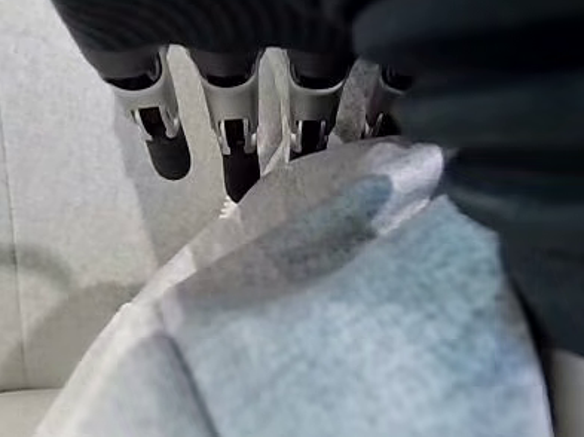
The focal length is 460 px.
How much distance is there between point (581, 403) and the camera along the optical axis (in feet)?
0.230

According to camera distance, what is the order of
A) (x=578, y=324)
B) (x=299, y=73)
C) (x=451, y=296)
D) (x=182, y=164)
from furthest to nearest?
1. (x=182, y=164)
2. (x=299, y=73)
3. (x=451, y=296)
4. (x=578, y=324)

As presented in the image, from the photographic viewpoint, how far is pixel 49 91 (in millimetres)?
288

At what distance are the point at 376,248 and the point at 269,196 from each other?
0.153 feet

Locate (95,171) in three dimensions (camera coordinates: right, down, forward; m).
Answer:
(-0.140, -0.033, 0.328)

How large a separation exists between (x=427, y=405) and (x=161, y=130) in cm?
11.3

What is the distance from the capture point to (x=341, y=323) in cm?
9.1

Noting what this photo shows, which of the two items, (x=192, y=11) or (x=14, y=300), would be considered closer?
(x=192, y=11)

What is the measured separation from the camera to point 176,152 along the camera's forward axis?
163 millimetres

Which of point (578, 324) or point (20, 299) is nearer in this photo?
point (578, 324)

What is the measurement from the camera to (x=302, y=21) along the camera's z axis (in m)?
0.082

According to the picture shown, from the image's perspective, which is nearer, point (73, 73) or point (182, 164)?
point (182, 164)

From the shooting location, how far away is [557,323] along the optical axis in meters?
0.070

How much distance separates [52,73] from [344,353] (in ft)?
0.909

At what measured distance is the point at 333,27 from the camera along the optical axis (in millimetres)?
82

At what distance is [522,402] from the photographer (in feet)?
0.258

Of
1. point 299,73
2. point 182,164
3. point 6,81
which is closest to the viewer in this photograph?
point 299,73

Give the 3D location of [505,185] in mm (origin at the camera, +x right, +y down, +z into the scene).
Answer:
(29, -4, 65)

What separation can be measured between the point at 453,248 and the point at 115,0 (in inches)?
3.09

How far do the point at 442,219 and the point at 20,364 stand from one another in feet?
1.249

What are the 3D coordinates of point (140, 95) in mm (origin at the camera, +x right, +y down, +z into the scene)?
(-43, -34, 130)

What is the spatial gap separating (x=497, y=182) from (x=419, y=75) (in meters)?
0.018

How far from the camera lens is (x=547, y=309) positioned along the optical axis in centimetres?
7.1
